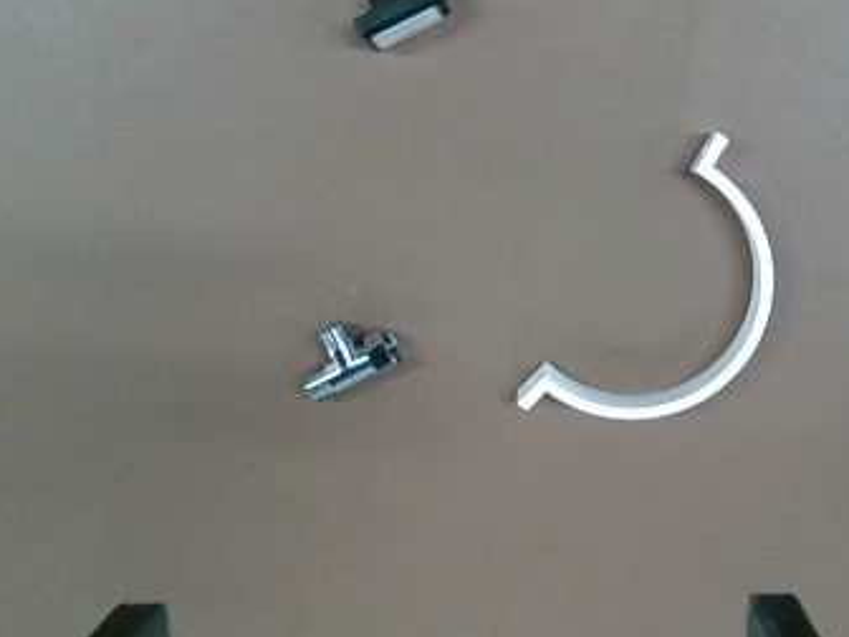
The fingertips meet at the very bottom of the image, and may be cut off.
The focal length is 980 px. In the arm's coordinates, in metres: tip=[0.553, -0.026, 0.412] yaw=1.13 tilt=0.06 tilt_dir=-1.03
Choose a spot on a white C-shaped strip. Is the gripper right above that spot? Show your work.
White C-shaped strip: pixel (627, 405)
Going straight down, the gripper lands at: (531, 260)
Offset right in the image ≈ 0.056 m
Offset up in the image ≈ -0.086 m
Image right, in the arm's axes = (cos(yaw), sin(yaw)) = (cos(1.13), sin(1.13)) = (0.427, 0.904)
Image up, in the arm's axes = (-sin(yaw), cos(yaw)) = (-0.904, 0.427)
Move = offset right · image right + offset up · image up = 0.056 · (0.427, 0.904) + (-0.086) · (-0.904, 0.427) = (0.102, 0.014) m
New position = tip + move = (0.553, -0.026) + (0.102, 0.014) = (0.655, -0.012) m
Length of the move = √(0.102² + 0.014²) = 0.103 m
Lined up (within 0.02 m)? 0.103 ≥ 0.02, so no
